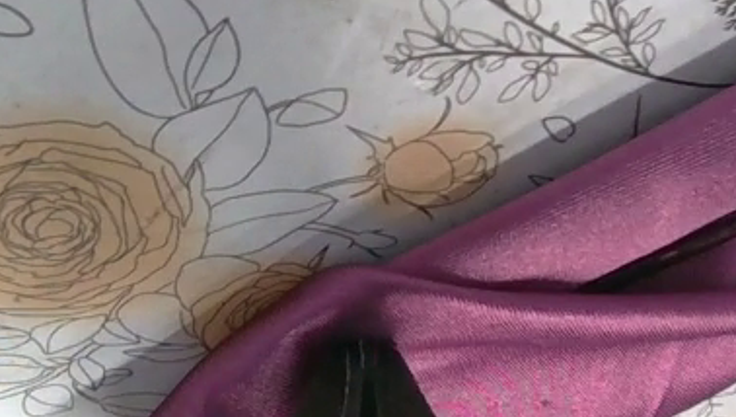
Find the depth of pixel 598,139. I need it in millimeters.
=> Around 135 mm
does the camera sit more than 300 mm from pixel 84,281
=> No
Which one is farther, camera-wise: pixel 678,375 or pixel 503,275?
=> Pixel 678,375
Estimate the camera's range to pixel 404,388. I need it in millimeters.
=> Around 116 mm
